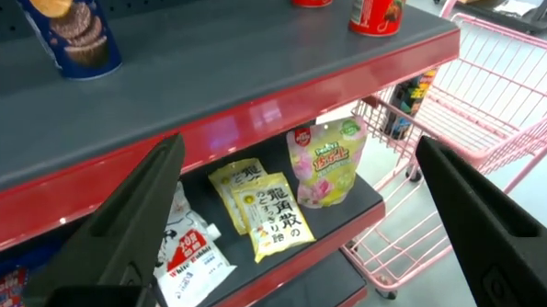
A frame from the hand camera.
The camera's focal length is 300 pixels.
Does pixel column 156, row 6 lie beyond 600 mm of the camera?

nope

Which is further off, pixel column 314, row 211 or pixel column 222, row 261? Use a full sentence.

Between pixel column 314, row 211 and pixel column 222, row 261, the greater distance from the camera belongs to pixel column 314, row 211.

Judging from the image, how far is pixel column 88, row 245 from pixel column 156, row 6? Reply in plain English.

Straight-line distance, pixel column 88, row 245 to pixel column 156, row 6: 488 mm.

How far is pixel column 419, row 240 from where the picture was taken? Use a full sentence.

The distance from the camera to pixel column 419, row 240 is 1135 mm.

Is the camera more than 700 mm away from pixel column 220, row 105?

nope

Guess how far pixel column 88, row 245 is from the lens. Use a full sentence.

Pixel column 88, row 245 appears at a camera distance of 76 mm.

Depth reading at pixel column 11, row 15? Use a full sentence.

The camera is separated from pixel column 11, row 15 by 395 mm.

What is the true 3D distance from pixel column 222, row 261 to pixel column 220, row 105? Use a full sentence.

A string stretched from pixel column 222, row 261 to pixel column 220, row 105 would measure 397 mm.

